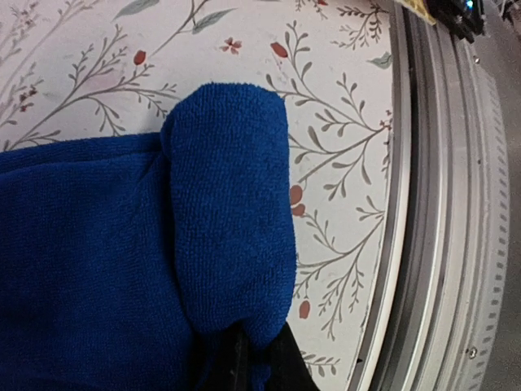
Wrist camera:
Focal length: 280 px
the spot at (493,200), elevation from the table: 0.0 cm
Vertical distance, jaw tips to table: 1.5 cm
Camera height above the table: 11.1 cm
